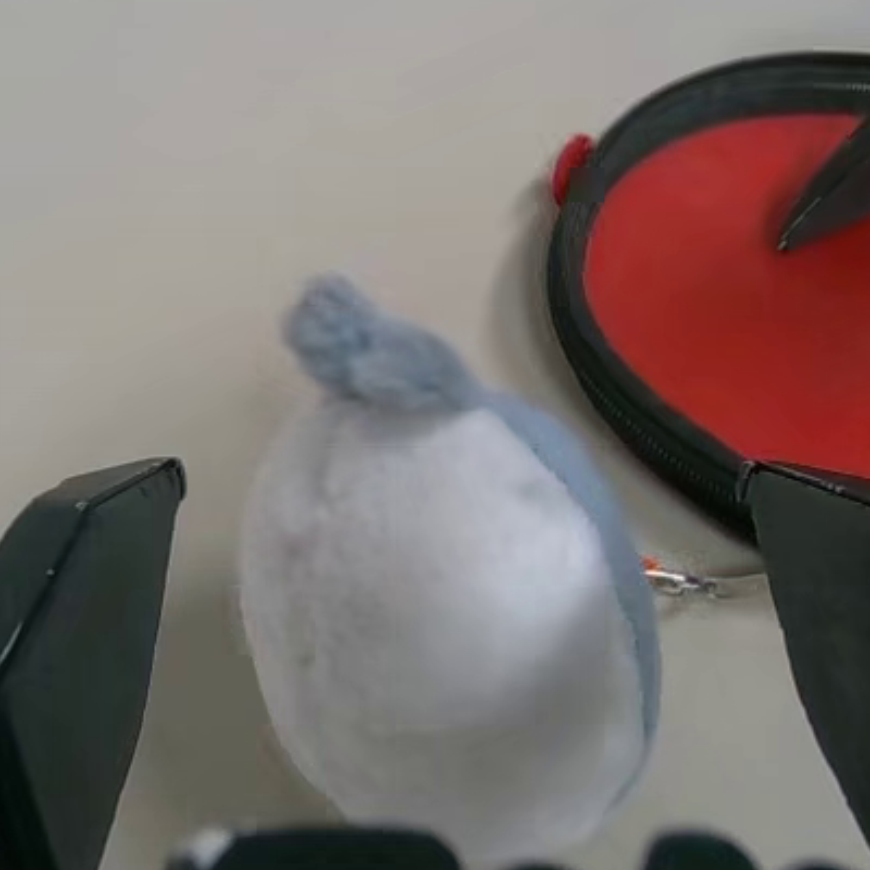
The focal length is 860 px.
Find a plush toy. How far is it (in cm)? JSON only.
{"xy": [451, 618], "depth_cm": 10.7}
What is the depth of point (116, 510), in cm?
8.1
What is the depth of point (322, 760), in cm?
12.0
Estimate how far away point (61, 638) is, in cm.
6.7
